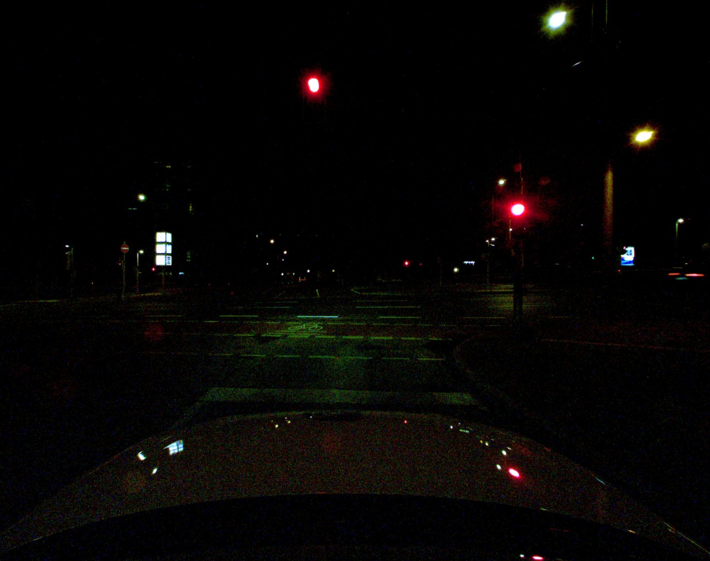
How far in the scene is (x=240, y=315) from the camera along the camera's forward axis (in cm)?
1354

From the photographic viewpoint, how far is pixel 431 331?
1021cm

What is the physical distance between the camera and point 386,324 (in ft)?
37.3

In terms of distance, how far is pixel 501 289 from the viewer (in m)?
25.8

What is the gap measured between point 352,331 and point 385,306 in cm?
765

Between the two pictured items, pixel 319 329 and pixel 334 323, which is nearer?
pixel 319 329

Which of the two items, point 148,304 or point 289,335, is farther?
point 148,304

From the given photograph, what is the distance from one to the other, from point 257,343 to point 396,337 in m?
3.37

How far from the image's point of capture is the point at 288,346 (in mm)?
7894

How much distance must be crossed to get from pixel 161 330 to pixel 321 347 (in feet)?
16.9

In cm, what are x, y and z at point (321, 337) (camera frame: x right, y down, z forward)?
(-84, 137, 895)

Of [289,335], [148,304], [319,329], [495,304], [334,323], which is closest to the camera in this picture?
[289,335]

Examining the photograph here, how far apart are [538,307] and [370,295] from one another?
10.9m

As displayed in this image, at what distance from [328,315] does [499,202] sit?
141 ft

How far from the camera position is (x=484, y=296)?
70.5 ft

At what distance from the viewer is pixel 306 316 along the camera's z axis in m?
13.4

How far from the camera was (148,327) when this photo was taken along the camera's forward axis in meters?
10.4

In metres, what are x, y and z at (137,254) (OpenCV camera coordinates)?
(-39.35, -4.52, 63.33)

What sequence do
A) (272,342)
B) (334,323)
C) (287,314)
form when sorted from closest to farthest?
(272,342)
(334,323)
(287,314)

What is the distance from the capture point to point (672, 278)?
22397 millimetres

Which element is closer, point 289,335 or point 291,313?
point 289,335

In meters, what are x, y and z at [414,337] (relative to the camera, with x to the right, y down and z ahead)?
(1.43, 1.39, 9.20)

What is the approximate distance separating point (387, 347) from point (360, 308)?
8.49 meters
